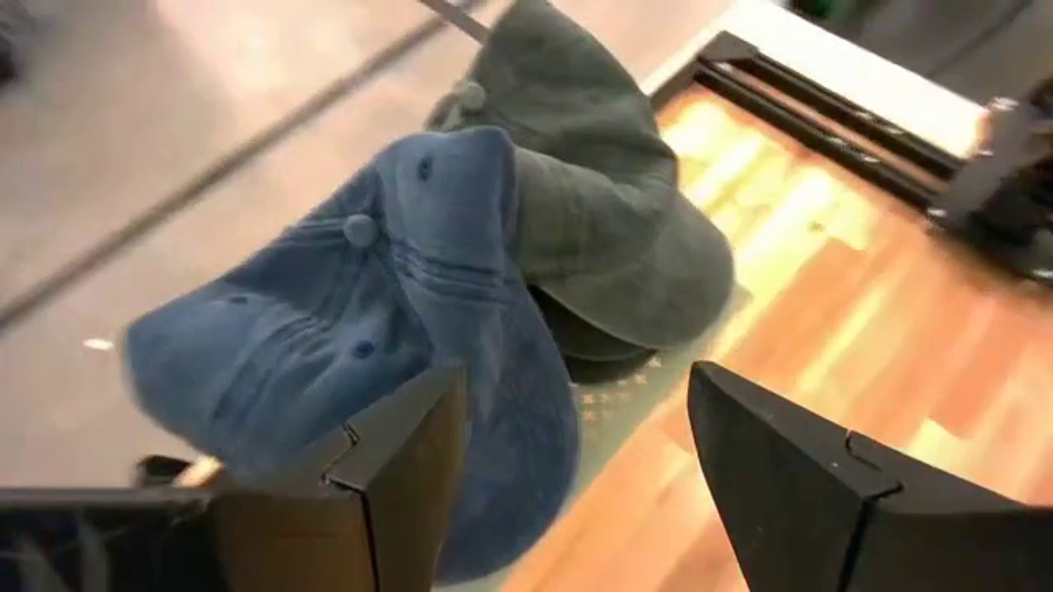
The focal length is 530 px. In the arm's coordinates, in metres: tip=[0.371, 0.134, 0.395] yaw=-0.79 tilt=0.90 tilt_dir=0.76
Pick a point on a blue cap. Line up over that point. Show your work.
Blue cap: pixel (347, 331)
Going straight down, the gripper lands at: (535, 568)
Gap right in the image ≈ -0.092 m
Gap up in the image ≈ 0.076 m
Image right, in the arm's axes = (cos(yaw), sin(yaw)) = (cos(-0.79), sin(-0.79)) = (0.704, -0.710)
Image up, in the arm's axes = (-sin(yaw), cos(yaw)) = (0.710, 0.704)
Move = gap right × image right + gap up × image up = -0.092 × (0.704, -0.710) + 0.076 × (0.710, 0.704) = (-0.011, 0.119) m
Target = tip + move = (0.371, 0.134) + (-0.011, 0.119) = (0.360, 0.253) m
Distance to move = √((-0.011)² + 0.119²) = 0.120 m
Lined up before the move (within 0.02 m)? 0.120 ≥ 0.02, so no
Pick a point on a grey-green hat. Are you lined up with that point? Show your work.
Grey-green hat: pixel (593, 198)
Going straight down, the gripper lands at: (535, 568)
Gap right in the image ≈ 0.023 m
Gap up in the image ≈ 0.143 m
Image right, in the arm's axes = (cos(yaw), sin(yaw)) = (cos(-0.79), sin(-0.79)) = (0.704, -0.710)
Image up, in the arm's axes = (-sin(yaw), cos(yaw)) = (0.710, 0.704)
Move = gap right × image right + gap up × image up = 0.023 × (0.704, -0.710) + 0.143 × (0.710, 0.704) = (0.118, 0.084) m
Target = tip + move = (0.371, 0.134) + (0.118, 0.084) = (0.489, 0.218) m
Distance to move = √(0.118² + 0.084²) = 0.145 m
Lined up (within 0.02 m)? 0.145 ≥ 0.02, so no
